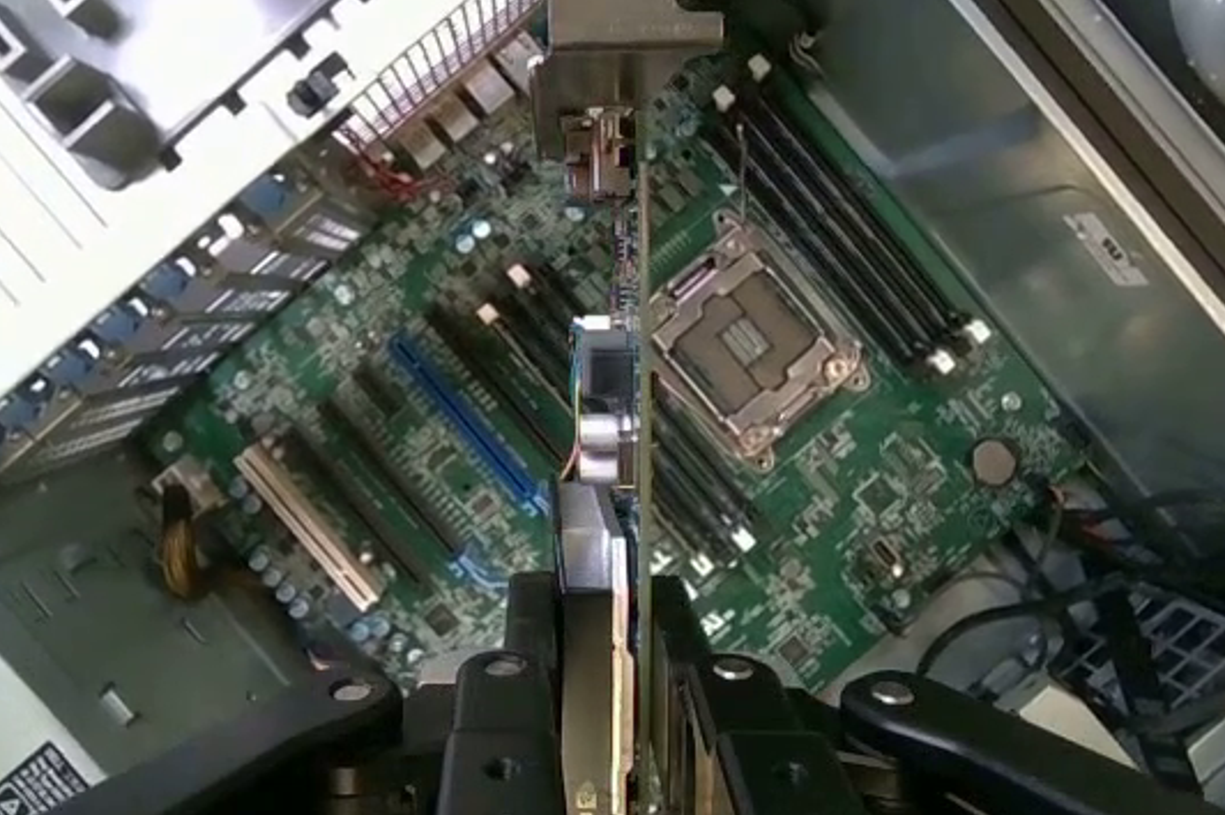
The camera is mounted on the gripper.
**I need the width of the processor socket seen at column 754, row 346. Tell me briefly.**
Probably around 8.0 cm.

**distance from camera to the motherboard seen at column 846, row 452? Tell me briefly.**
40.2 cm from the camera.

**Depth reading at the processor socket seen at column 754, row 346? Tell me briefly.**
The camera is 39.9 cm from the processor socket seen at column 754, row 346.

